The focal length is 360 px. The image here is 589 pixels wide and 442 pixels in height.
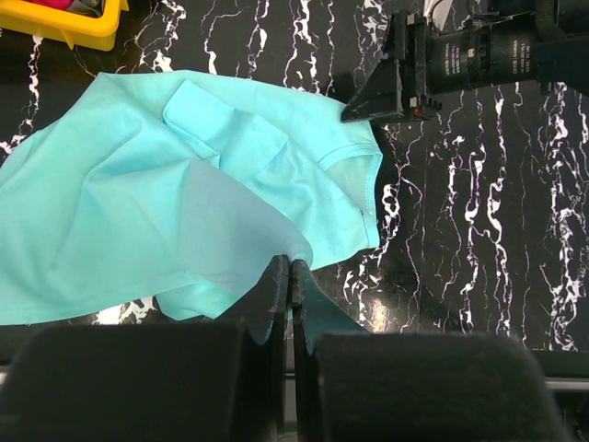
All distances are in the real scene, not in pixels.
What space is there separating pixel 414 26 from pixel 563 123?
0.392 m

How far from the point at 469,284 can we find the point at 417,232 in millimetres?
106

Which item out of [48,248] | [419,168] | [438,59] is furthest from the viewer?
[419,168]

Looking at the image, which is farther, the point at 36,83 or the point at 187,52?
the point at 187,52

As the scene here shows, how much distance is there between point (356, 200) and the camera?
436 mm

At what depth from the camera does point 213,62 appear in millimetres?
424

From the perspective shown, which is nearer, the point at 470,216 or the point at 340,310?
the point at 340,310

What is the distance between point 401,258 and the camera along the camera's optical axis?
1.516 ft

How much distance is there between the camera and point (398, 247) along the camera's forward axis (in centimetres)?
46.2

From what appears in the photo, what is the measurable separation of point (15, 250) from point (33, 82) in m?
0.180

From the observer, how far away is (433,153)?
0.497 metres

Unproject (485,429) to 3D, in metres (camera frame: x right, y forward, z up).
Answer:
(0.015, 0.028, -0.016)

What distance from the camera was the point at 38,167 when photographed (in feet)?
1.055

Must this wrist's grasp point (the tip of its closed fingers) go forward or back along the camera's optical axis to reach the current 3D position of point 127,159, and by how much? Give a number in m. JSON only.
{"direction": "forward", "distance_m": 0.199}

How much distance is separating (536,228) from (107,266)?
0.574m

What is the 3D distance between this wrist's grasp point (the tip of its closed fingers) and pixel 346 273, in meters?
0.298

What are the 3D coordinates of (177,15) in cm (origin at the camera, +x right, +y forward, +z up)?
(-14.0, 41.9, 24.7)

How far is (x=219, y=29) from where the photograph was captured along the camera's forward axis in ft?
1.416

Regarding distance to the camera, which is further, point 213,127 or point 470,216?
point 470,216

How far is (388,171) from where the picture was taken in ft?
1.552

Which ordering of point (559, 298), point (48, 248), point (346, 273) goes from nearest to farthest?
point (48, 248) < point (346, 273) < point (559, 298)

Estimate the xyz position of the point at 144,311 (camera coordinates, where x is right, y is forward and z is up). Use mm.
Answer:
(-156, 369, -90)

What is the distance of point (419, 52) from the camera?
354 millimetres

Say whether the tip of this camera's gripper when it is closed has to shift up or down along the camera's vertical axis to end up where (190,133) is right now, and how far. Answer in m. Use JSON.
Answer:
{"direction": "up", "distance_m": 0.115}

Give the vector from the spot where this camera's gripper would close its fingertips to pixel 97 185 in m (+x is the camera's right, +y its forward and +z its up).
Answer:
(-0.182, 0.181, 0.055)

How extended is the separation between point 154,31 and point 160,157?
0.539 ft

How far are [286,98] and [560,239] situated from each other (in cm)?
46.6
